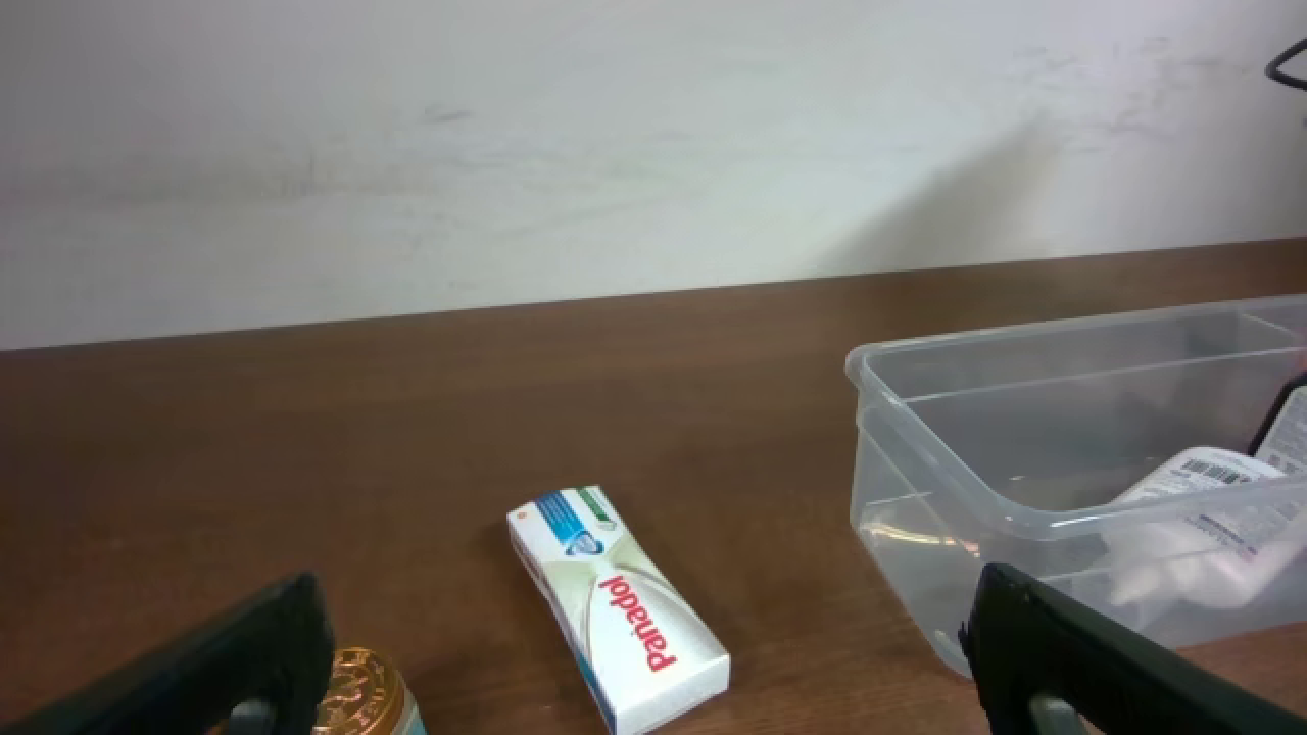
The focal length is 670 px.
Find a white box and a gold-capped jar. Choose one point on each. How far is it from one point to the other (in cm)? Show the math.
White box: at (650, 654), depth ≈ 26.0 cm
Gold-capped jar: at (370, 707), depth ≈ 21.4 cm
Gap across the image ≈ 9.1 cm
Depth gap = 26.0 - 21.4 = 4.6 cm
Straight-line distance = √(gap across the image² + depth gap²) = √(9.1² + 4.6²) = 10.2 cm
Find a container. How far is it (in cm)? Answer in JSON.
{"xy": [1024, 417], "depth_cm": 36.1}
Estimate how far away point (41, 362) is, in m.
0.542
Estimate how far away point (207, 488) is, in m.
0.397
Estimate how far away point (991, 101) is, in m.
0.620
